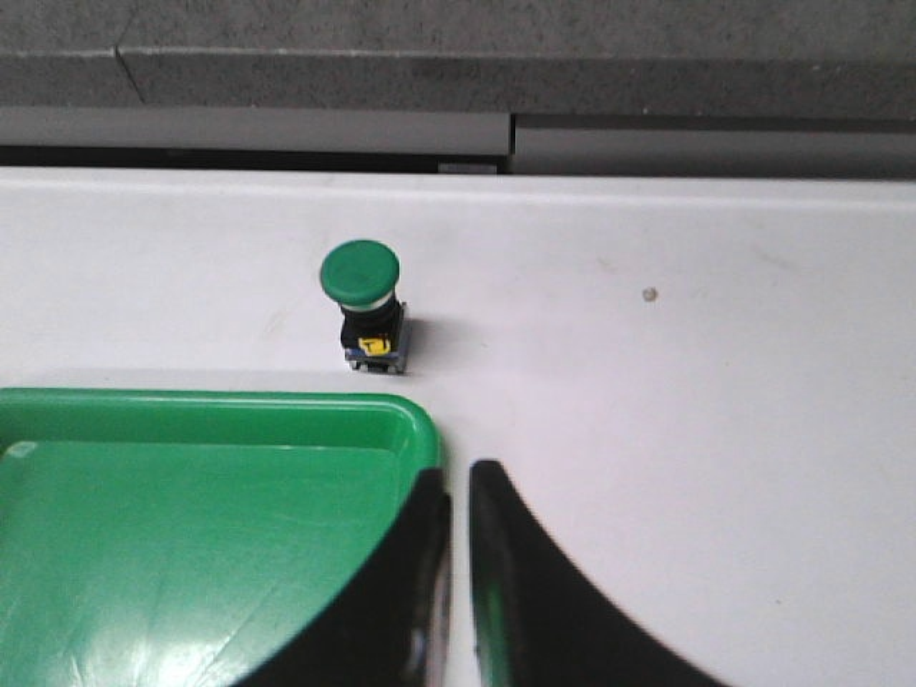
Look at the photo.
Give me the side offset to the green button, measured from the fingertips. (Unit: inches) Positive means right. -1.8
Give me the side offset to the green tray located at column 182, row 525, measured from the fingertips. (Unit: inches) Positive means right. -5.3
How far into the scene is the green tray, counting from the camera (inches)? 13.5
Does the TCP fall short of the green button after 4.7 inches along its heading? Yes
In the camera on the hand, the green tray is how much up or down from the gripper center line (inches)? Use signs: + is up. -5.5
